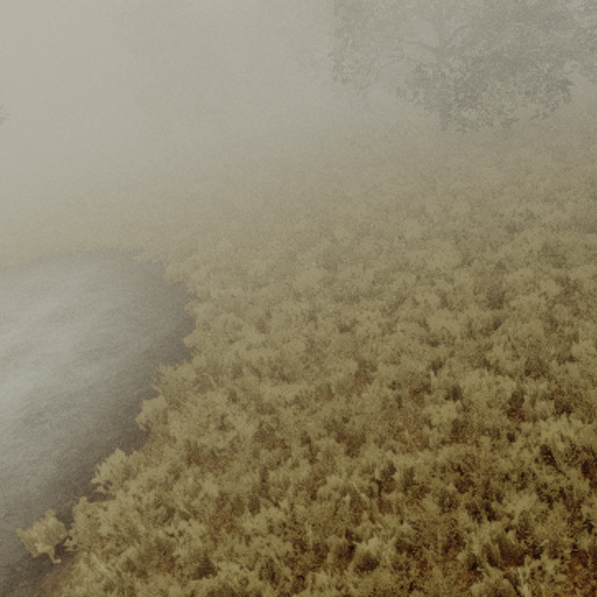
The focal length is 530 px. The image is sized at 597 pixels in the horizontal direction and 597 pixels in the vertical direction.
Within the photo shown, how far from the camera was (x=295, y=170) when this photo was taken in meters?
25.0

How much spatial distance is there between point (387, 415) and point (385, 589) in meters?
2.87

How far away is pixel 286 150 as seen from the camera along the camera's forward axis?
31954 mm

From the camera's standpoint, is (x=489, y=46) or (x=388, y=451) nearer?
(x=388, y=451)

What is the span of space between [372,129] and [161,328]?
23233 millimetres

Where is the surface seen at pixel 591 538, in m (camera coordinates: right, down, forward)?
(2.74, 2.23, 4.93)

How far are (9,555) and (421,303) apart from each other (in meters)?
7.26

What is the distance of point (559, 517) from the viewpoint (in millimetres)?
4922

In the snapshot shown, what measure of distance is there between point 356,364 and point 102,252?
14.2 m

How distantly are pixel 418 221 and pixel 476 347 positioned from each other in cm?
734

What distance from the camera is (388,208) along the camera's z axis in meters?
16.3

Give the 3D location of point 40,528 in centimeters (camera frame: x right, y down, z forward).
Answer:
(-310, 276, 647)

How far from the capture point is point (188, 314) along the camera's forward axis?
12.4 meters

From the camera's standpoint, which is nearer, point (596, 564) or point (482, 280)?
point (596, 564)

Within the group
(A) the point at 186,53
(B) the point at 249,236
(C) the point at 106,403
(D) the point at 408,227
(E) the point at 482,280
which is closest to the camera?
(C) the point at 106,403

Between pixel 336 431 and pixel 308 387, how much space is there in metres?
1.37

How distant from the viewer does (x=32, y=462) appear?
8.41 meters

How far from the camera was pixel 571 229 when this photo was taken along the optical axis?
11935mm

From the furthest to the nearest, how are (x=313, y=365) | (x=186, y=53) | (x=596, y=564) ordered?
(x=186, y=53) > (x=313, y=365) > (x=596, y=564)

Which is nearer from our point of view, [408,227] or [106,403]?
[106,403]

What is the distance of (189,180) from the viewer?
28326 millimetres
